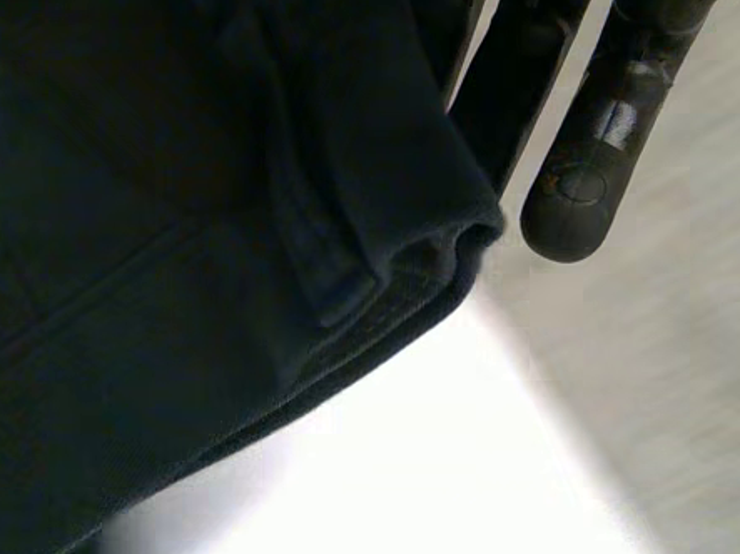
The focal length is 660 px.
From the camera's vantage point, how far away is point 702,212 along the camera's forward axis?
534mm

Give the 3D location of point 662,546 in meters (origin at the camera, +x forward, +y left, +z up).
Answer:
(0.597, -0.260, -0.239)

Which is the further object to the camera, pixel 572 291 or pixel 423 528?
pixel 572 291

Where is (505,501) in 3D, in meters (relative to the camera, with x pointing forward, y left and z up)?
(0.489, -0.098, -0.163)

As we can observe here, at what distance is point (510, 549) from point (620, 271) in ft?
0.834

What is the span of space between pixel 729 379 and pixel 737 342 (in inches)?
1.26

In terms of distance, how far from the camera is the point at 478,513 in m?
0.457

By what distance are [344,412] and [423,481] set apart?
72 mm

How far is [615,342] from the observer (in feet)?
1.926

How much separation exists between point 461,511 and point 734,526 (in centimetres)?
27.8

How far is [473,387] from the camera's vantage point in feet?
1.794

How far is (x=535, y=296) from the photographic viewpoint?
0.616 meters

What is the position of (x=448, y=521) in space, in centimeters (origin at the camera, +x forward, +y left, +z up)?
(42.9, -5.0, -15.6)

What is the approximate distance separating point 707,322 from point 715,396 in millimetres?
62

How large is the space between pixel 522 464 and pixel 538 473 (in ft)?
0.079

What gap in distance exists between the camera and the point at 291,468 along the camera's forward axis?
36.1 cm

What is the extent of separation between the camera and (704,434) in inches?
22.15

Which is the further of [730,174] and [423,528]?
[730,174]

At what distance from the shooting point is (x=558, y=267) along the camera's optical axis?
0.600 meters

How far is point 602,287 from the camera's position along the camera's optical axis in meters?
0.585
